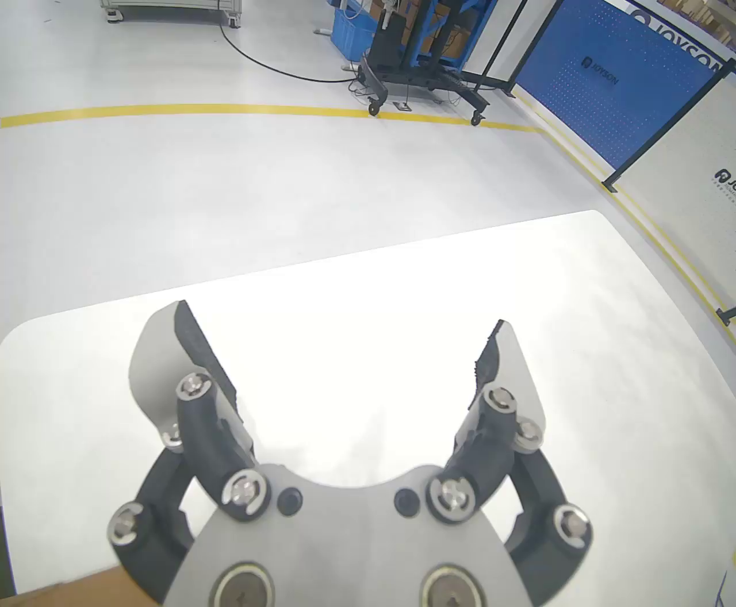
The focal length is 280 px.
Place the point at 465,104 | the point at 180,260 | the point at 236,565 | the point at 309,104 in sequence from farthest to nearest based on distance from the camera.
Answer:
1. the point at 465,104
2. the point at 309,104
3. the point at 180,260
4. the point at 236,565

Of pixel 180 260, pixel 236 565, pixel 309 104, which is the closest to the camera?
pixel 236 565

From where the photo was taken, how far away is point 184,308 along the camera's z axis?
0.104m

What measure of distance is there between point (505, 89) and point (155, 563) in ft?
13.857

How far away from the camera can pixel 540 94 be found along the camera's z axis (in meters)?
2.689

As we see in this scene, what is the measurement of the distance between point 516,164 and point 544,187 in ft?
0.913

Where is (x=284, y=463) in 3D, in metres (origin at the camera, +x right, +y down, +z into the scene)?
(-0.051, 0.118, 0.208)

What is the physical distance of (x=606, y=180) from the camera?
236.5cm

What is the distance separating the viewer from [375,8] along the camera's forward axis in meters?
2.019

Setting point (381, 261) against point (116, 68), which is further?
point (116, 68)

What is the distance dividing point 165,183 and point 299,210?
52.9 centimetres

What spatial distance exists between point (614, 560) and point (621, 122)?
134.16 inches

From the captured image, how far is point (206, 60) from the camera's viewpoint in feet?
5.162

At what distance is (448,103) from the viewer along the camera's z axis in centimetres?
228.2

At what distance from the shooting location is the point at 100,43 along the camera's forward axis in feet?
4.545

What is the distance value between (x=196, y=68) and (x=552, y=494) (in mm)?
2254

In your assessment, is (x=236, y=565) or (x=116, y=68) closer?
(x=236, y=565)

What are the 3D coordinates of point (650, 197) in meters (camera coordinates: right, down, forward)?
(2.570, -0.956, 2.158)

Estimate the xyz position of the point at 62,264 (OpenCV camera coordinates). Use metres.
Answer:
(-0.888, -0.134, 0.786)

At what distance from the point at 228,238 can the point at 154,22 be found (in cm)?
203.5

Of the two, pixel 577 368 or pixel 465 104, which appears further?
pixel 465 104

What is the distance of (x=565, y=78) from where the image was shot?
2.442 m

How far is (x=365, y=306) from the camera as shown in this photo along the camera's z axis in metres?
0.301
